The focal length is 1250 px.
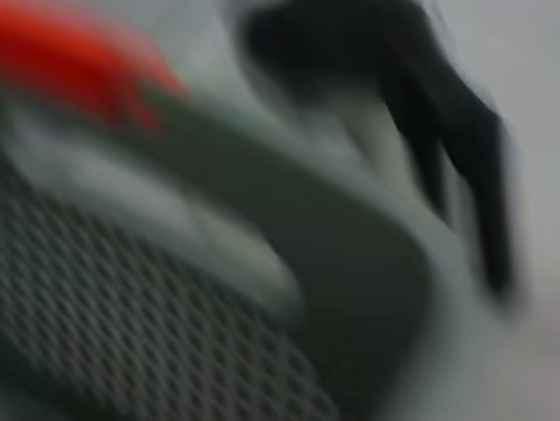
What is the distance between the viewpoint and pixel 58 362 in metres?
0.487

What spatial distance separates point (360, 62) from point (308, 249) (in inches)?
5.62

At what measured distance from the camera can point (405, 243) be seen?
32.5cm

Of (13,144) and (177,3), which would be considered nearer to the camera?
(13,144)

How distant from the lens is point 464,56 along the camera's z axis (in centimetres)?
66.2

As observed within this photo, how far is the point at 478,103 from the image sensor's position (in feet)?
1.606

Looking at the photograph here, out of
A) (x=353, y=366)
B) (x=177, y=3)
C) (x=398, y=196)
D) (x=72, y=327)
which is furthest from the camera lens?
(x=177, y=3)

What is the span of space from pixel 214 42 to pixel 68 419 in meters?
0.248

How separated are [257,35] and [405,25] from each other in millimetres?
59

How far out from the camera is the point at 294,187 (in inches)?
13.93

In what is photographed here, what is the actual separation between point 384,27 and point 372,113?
0.117 feet

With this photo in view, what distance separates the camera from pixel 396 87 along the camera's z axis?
0.487 metres

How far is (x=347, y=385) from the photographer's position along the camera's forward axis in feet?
1.280

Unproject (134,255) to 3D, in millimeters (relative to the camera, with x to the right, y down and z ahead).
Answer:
(-49, 16, 424)

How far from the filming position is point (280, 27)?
500 millimetres

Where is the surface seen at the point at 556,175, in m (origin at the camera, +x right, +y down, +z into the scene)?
(0.128, -0.017, 0.608)

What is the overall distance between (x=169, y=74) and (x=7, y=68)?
62 millimetres

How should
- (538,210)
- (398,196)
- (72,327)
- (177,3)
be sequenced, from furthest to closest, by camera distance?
(177,3) → (538,210) → (72,327) → (398,196)

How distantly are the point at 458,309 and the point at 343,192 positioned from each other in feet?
0.159

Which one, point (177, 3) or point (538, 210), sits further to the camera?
point (177, 3)

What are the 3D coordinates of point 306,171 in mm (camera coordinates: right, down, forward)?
(7, -11, 347)

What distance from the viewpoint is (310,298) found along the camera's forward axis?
37.9 centimetres

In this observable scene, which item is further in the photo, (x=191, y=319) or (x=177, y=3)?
(x=177, y=3)
